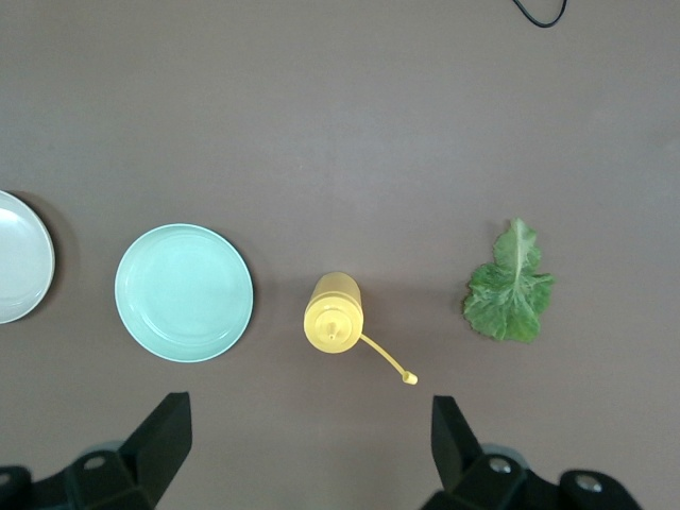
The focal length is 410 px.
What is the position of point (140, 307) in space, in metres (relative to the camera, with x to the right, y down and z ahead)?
(-0.293, 0.074, 0.593)

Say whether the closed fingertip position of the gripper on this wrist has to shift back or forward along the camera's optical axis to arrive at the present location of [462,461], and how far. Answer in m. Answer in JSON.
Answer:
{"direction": "back", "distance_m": 0.051}

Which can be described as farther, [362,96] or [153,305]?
[153,305]

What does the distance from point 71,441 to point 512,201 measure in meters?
0.755

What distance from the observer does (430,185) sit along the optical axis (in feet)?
1.861

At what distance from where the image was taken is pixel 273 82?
56.1cm

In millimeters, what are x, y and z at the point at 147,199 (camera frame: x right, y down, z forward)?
(-281, -83, 587)

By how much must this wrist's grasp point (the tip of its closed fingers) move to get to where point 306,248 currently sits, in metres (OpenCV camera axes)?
(-0.040, -0.072, 0.420)

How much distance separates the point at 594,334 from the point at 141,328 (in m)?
0.649

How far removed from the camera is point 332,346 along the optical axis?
428 mm

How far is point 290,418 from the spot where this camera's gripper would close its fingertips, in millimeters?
490

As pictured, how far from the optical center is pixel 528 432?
0.601 m

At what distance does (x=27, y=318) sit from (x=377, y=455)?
0.568 metres

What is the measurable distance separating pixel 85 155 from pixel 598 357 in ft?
2.593

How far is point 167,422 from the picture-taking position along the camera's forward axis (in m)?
0.129

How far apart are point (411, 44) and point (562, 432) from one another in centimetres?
59.3

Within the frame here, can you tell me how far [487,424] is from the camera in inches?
23.70

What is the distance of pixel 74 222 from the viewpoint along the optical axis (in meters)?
0.596

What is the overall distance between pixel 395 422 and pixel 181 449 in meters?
0.515

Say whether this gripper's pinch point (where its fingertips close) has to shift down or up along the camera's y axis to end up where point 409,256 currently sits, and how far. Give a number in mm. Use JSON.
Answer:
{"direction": "up", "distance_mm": 60}

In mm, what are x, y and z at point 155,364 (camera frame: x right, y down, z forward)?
(-281, 163, 615)

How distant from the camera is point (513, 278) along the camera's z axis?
0.559 metres

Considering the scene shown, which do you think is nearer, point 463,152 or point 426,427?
point 463,152

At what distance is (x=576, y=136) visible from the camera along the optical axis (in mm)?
551
